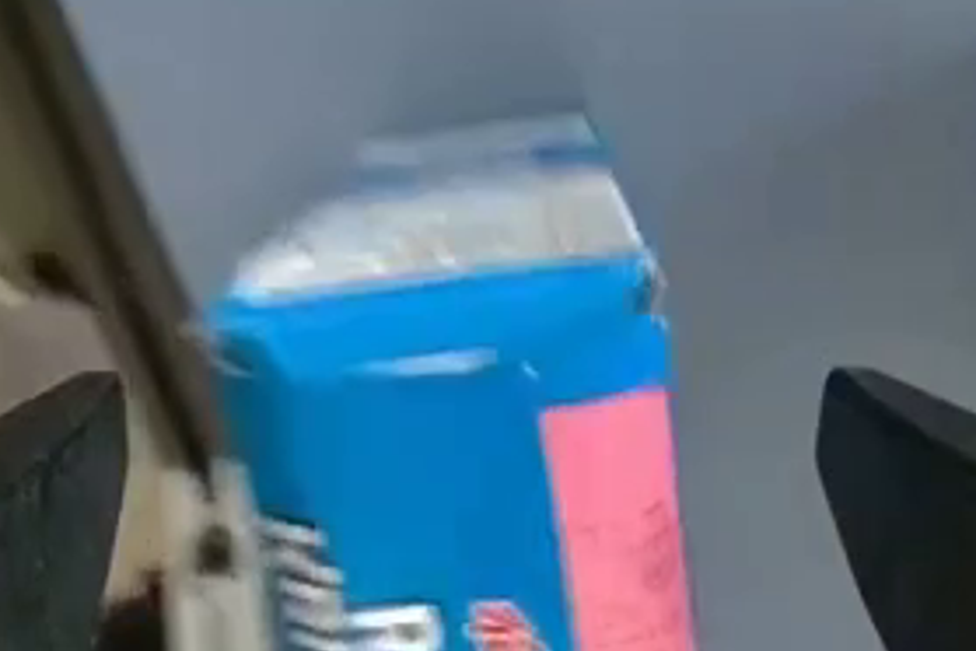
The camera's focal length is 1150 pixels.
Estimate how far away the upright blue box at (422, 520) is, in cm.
11.6
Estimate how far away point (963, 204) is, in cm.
21.0
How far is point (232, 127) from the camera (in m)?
0.236
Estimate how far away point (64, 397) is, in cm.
9.9
